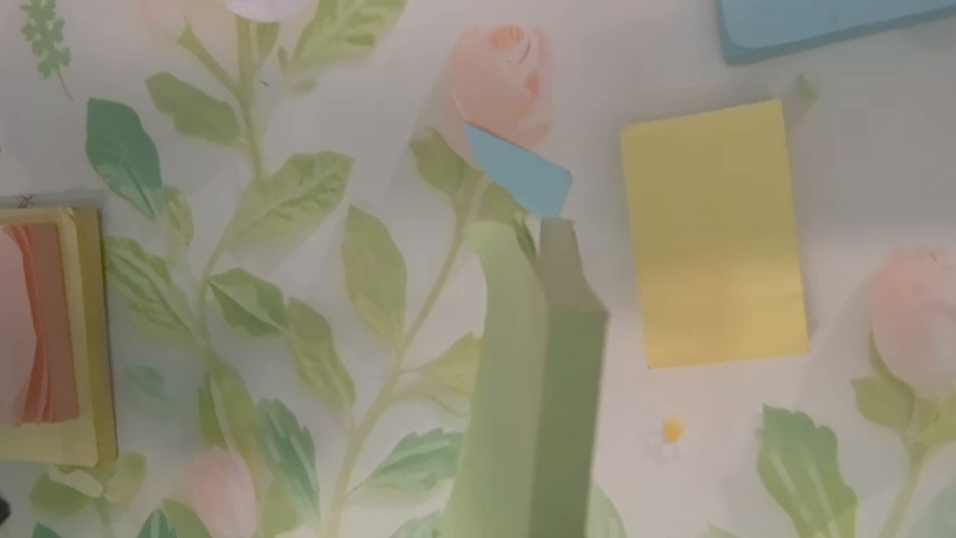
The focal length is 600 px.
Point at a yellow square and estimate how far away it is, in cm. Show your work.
Pixel: (704, 165)
Edge pixels: (632, 244), (795, 226)
Size in the image = √((795 - 632)² + (244 - 226)²) = 164 px
Real size ≈ 5.3 cm
Depth = focal length × real size / size in the image = 600 × 5.3 / 164 = 19.4 cm
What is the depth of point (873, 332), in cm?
20.3
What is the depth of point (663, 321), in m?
0.208
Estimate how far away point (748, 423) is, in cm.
21.3
